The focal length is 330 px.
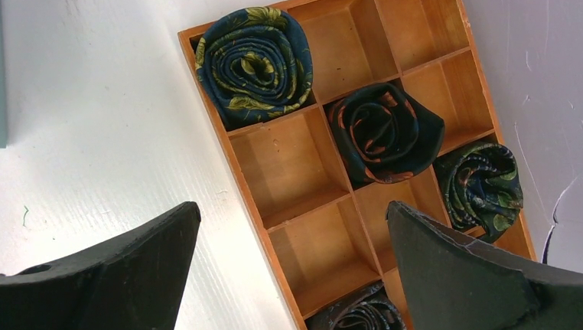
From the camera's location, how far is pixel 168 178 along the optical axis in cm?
30.1

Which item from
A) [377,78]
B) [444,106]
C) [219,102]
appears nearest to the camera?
[219,102]

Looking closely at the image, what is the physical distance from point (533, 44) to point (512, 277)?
12.57 inches

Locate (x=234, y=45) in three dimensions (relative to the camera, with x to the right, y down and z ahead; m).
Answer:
(-0.046, -0.097, 0.271)

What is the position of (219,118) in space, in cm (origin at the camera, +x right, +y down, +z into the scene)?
(-5.6, -3.7, 26.2)

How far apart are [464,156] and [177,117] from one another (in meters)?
0.262

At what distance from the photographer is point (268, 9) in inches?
9.97

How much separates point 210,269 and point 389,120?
0.706 ft

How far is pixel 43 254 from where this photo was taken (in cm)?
27.8

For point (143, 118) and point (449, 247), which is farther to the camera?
point (143, 118)

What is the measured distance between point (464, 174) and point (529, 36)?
0.452 feet

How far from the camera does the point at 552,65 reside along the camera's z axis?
0.950 ft

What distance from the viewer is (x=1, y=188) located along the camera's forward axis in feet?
0.884

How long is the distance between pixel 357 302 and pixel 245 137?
0.581ft

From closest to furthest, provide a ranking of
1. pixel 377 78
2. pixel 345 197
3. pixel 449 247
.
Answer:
pixel 449 247 → pixel 345 197 → pixel 377 78

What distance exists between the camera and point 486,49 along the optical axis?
34.0 centimetres

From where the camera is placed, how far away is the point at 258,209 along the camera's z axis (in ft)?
1.038

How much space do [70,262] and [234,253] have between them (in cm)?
24.3

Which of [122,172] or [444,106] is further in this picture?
[444,106]

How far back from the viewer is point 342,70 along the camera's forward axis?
0.333 metres

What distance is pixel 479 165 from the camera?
29.7cm

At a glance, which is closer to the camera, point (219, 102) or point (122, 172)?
point (219, 102)

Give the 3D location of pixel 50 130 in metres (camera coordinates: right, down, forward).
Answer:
(-0.202, -0.029, 0.277)
